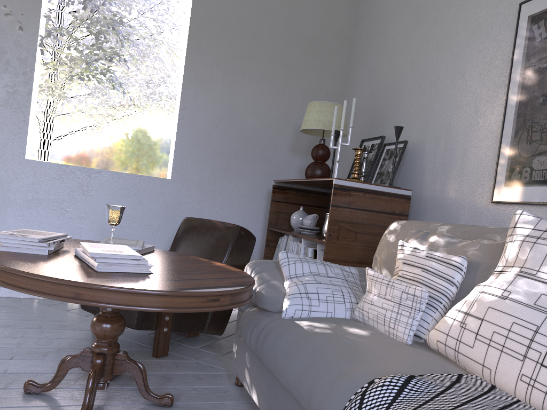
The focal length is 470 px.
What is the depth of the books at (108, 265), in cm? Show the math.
Edge pixels: (75, 254), (152, 272)
Actual size: about 22.3 cm
Size in the image = sqrt((152 - 75)^2 + (272 - 254)^2) = 79 px
Distance from the camera = focal length * actual size / size in the image = 470 * 22.3 / 79 = 132.7 cm
